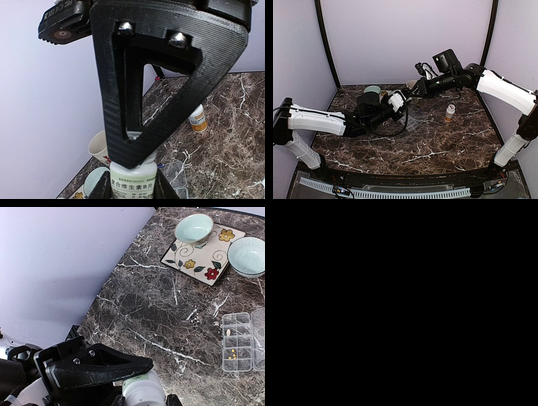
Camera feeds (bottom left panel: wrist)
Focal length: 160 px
* **forward distance from the jaw tips along the tool axis to the pill box @ x=251, y=338:** 190 millimetres.
* **the pill box @ x=251, y=338 lateral offset from the fingertips:** 229 millimetres right.
